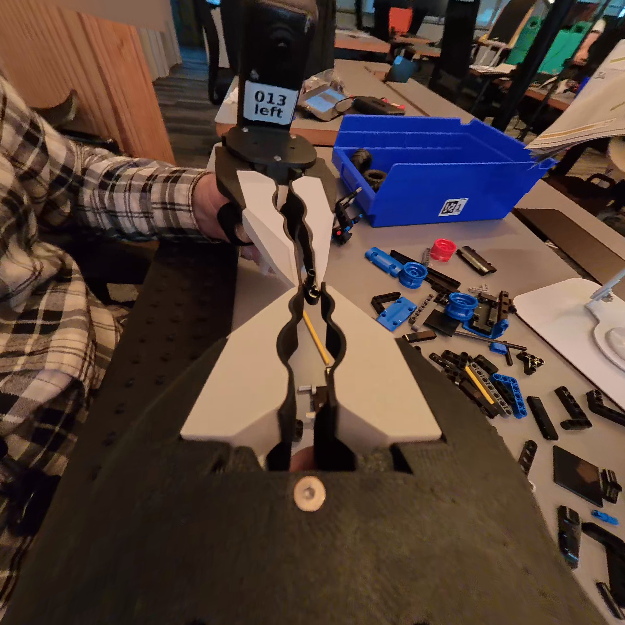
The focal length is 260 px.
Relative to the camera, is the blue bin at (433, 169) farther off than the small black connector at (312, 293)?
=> yes
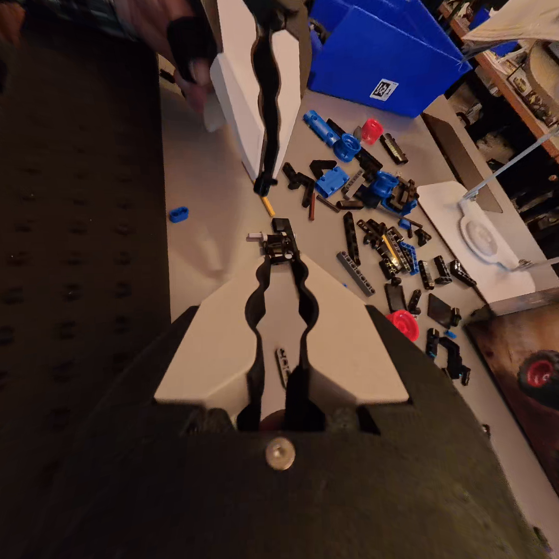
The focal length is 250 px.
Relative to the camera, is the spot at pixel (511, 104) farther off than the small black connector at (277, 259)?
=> yes
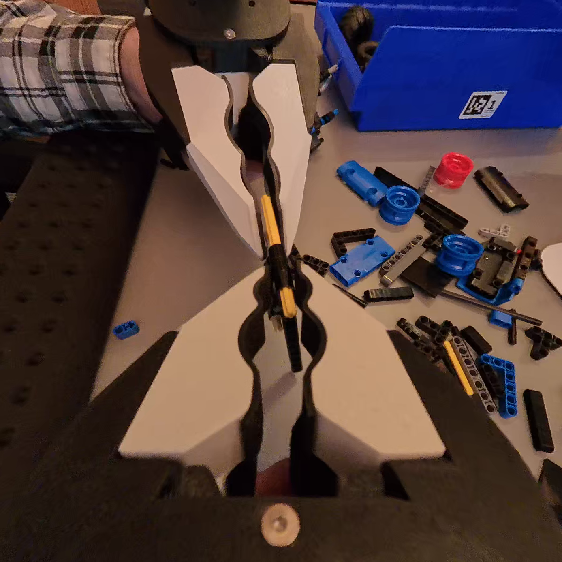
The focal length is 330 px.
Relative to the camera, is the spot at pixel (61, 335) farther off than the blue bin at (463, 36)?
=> no
